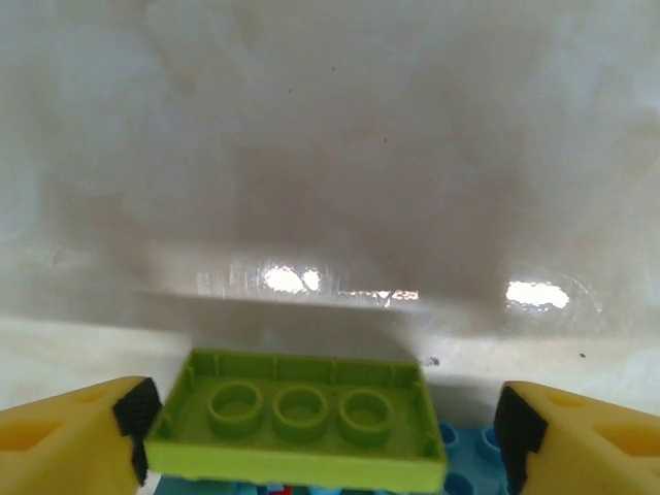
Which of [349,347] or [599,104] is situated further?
[349,347]

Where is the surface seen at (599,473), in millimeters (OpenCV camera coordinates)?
(41, 33, 60)

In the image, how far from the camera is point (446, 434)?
11.4 centimetres

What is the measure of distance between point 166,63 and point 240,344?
0.071 metres

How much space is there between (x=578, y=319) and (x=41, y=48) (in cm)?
14.0

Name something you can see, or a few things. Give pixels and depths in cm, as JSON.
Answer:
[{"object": "upside-down lime lego", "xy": [293, 418], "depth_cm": 9.3}]

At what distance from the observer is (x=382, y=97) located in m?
0.085

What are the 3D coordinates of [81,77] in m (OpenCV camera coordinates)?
(-0.051, -0.037, 0.085)

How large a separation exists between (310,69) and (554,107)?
51 mm

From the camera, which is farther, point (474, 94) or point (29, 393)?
point (29, 393)

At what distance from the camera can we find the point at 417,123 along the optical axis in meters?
0.086

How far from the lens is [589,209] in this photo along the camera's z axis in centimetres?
9.3

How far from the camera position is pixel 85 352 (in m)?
0.114

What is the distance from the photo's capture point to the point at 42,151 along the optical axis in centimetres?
9.1

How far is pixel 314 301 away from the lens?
0.105m

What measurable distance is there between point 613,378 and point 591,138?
6.9 centimetres

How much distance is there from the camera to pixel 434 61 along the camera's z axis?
81 mm

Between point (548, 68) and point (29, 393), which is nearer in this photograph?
point (548, 68)
